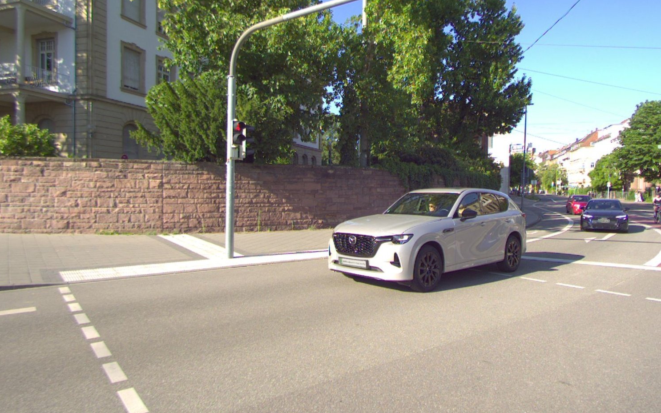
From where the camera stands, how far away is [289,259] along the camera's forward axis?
34.4 ft

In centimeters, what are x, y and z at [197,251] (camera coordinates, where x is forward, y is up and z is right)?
(1102, -108, -328)

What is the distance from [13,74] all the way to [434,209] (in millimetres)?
24359

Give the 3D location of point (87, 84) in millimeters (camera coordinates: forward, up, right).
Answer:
(25304, 6689, -13814)

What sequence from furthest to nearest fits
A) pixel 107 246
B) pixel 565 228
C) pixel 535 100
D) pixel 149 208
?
pixel 535 100, pixel 565 228, pixel 149 208, pixel 107 246

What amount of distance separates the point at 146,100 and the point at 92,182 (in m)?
3.84

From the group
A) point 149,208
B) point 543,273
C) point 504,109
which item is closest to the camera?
point 543,273

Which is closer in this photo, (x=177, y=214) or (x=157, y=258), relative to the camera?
(x=157, y=258)

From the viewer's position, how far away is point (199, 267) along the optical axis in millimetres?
9183

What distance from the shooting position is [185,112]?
13372mm

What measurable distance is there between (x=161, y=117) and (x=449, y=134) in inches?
846

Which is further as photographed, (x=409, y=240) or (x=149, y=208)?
(x=149, y=208)

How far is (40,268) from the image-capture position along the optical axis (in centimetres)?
865

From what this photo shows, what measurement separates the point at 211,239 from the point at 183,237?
89 cm

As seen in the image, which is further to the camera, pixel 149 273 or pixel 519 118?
pixel 519 118

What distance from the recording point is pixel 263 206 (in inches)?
618

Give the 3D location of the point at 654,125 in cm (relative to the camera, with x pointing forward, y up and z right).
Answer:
(6635, 1194, 4978)

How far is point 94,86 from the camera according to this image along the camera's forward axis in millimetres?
25456

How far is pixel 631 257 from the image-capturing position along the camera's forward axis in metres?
10.7

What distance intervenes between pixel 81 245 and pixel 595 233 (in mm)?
17799

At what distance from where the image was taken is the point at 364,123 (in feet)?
58.7

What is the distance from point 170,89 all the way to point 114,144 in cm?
1473

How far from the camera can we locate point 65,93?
995 inches
